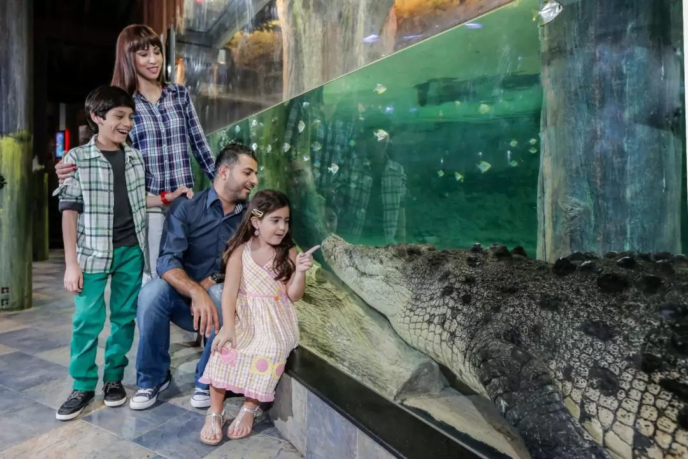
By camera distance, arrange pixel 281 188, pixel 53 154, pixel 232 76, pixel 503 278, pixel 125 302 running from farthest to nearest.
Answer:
1. pixel 53 154
2. pixel 232 76
3. pixel 281 188
4. pixel 125 302
5. pixel 503 278

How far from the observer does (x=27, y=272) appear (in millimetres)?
4121

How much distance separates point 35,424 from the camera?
6.07 feet

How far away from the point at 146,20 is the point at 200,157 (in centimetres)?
452

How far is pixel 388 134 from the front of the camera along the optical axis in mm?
1615

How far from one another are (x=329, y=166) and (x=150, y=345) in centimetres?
116

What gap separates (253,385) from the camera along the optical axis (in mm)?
1666

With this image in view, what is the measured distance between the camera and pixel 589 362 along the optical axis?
3.26ft

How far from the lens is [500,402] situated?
1.10m

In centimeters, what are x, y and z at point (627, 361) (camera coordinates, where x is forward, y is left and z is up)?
(93, -60, -28)

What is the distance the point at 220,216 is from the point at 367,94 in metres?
0.92

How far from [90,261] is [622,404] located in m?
2.00

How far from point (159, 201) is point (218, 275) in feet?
1.86

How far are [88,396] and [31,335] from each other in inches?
62.7

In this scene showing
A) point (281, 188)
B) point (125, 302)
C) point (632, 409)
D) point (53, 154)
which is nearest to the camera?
point (632, 409)

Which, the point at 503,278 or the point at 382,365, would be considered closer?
the point at 503,278

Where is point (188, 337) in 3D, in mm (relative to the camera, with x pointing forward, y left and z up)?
(3125, 1093, -763)

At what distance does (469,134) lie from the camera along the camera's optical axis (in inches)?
48.6

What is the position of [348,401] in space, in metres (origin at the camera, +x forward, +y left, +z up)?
(1.52, -0.02, -0.59)

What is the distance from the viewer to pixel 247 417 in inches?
69.2

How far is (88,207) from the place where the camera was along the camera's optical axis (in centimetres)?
194

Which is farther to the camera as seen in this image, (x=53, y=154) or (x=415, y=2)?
(x=53, y=154)

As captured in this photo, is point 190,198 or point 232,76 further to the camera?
point 232,76
